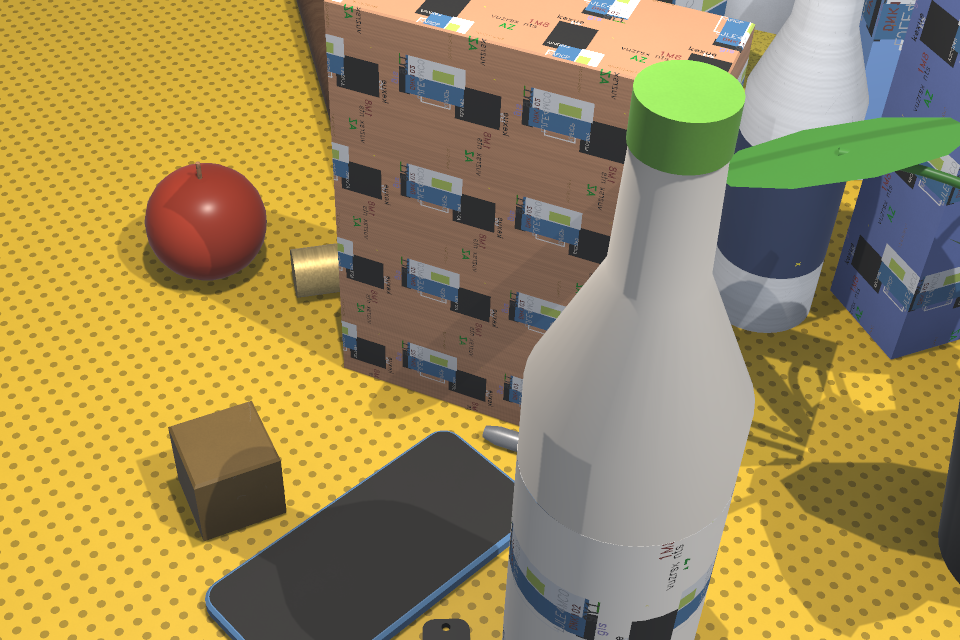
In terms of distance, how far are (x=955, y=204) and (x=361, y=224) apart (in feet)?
0.945

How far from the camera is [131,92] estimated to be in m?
0.864

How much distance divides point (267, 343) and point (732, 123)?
404 millimetres

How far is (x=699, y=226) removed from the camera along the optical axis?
36.3 centimetres

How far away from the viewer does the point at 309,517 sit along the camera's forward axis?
23.89 inches

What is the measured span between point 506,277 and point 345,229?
0.271 ft

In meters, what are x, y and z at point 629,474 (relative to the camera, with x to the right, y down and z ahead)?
(0.046, 0.048, 0.400)

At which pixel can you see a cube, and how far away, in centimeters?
[228, 470], 58.2 centimeters

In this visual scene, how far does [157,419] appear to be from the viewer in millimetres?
656

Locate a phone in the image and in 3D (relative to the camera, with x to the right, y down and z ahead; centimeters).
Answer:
(374, 551), at (-4.8, 10.5, 59.2)

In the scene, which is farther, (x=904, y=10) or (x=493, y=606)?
(x=904, y=10)

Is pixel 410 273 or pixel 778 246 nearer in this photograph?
pixel 410 273

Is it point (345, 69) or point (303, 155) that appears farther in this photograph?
point (303, 155)

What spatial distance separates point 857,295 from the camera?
71.9cm

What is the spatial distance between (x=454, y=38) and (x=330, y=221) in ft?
0.883

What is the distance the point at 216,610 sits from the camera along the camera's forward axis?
1.861 ft

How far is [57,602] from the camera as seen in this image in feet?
1.892

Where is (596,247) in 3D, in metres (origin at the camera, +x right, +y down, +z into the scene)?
(0.050, -0.031, 0.564)

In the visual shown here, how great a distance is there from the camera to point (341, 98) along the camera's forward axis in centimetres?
56.6
